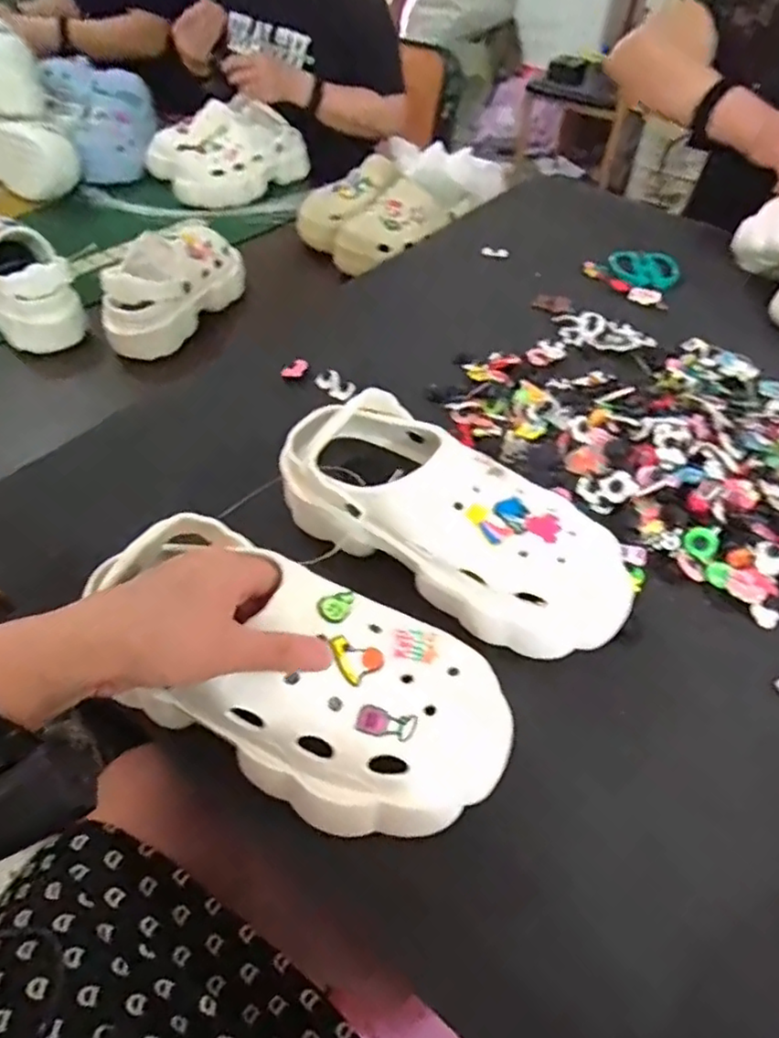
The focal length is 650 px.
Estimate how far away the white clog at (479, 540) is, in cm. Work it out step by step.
Opposite edges: (293, 427), (621, 629)
True size ≈ 27.7 cm
Size in pixels = sqrt((621 - 293)^2 + (629 - 427)^2) = 385 px
Depth = focal length * true size / size in pixels = 650 * 27.7 / 385 = 46.8 cm
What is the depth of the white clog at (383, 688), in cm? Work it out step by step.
Opposite edges: (85, 583), (497, 787)
True size ≈ 26.5 cm
Size in pixels = sqrt((497 - 85)^2 + (787 - 583)^2) = 460 px
Depth = focal length * true size / size in pixels = 650 * 26.5 / 460 = 37.4 cm
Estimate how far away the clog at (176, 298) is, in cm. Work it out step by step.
Opposite edges: (105, 338), (224, 238)
True size ≈ 20.8 cm
Size in pixels = sqrt((224 - 105)^2 + (338 - 238)^2) = 155 px
Depth = focal length * true size / size in pixels = 650 * 20.8 / 155 = 87.2 cm
